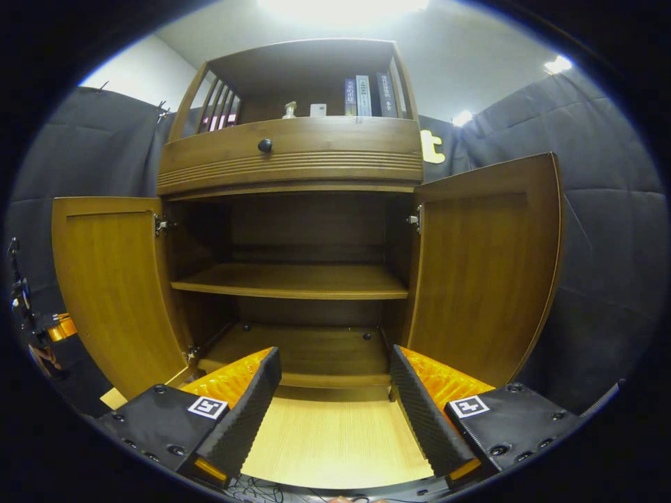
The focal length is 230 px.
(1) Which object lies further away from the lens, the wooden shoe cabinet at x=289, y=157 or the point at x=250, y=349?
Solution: point at x=250, y=349
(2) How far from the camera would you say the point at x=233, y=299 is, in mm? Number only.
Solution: 814
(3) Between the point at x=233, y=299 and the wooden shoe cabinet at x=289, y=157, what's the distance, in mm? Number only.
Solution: 690
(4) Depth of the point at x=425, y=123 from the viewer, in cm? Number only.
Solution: 110.6
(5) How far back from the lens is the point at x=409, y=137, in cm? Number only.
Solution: 35.2
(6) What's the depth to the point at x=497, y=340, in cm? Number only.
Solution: 16.2
